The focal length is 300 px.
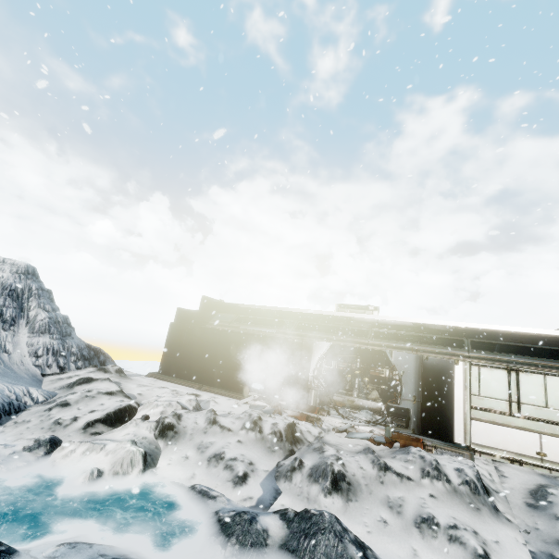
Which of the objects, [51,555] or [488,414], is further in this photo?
[488,414]

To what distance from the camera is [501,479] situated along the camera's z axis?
822 centimetres

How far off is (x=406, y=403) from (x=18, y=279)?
59.7 ft

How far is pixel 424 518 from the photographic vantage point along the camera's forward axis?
605 centimetres

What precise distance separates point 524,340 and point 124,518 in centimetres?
1416

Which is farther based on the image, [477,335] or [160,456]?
[477,335]

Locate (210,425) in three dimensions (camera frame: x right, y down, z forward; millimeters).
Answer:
(-2038, 4369, 8957)

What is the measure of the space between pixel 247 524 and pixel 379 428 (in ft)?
20.7

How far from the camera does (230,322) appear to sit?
1586 cm

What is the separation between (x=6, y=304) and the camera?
13.6 meters

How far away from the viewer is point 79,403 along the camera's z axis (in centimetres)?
974

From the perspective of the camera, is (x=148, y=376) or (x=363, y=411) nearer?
(x=363, y=411)

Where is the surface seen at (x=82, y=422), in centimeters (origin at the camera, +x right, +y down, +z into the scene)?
(-566, 415, 875)

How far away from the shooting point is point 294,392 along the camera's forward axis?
12.9 m

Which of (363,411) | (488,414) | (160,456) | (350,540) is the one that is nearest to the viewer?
(350,540)

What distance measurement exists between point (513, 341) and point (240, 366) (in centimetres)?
1160

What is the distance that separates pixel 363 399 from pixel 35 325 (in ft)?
56.8

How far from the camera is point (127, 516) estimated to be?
19.7 ft

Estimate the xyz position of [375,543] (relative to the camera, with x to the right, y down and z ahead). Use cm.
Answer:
(185, 508, 573)

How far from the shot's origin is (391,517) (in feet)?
20.4

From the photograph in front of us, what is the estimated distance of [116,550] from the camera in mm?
4744

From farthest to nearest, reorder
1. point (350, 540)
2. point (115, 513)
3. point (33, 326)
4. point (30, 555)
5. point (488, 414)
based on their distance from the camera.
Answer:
point (33, 326)
point (488, 414)
point (115, 513)
point (350, 540)
point (30, 555)

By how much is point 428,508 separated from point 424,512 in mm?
182
